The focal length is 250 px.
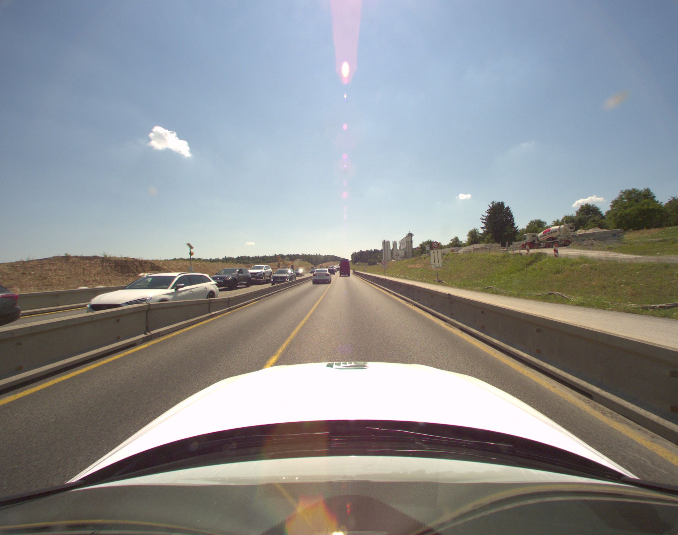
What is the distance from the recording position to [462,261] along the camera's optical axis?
114ft

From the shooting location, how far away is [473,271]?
92.7ft

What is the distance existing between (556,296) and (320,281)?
17.9 m

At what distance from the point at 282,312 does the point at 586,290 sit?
1552 cm

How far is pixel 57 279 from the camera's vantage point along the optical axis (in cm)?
4239

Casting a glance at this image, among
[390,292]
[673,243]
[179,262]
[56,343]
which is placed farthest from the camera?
[179,262]

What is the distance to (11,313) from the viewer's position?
6477 mm

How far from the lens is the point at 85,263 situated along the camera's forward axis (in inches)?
1878

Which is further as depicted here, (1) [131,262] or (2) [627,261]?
(1) [131,262]

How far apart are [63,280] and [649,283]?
225ft

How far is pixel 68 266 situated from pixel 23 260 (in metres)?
5.15

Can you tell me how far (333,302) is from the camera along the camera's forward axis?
1151 centimetres

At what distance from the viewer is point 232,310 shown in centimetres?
944

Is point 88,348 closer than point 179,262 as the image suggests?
Yes

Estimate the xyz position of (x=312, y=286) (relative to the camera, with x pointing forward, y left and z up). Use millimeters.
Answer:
(21902, 2695, -1733)

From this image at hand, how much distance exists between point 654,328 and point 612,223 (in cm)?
9617

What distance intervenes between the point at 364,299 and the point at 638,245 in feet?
114

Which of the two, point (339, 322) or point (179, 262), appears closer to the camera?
point (339, 322)

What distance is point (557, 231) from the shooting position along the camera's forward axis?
144 ft

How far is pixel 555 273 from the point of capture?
18149 millimetres

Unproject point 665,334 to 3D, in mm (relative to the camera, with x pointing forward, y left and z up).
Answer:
(5508, -6988, -1471)

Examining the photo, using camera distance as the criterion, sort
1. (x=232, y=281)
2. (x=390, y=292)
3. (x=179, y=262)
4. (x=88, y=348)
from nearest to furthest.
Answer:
1. (x=88, y=348)
2. (x=390, y=292)
3. (x=232, y=281)
4. (x=179, y=262)

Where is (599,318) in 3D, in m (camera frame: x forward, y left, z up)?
(7.32, -7.39, -1.48)
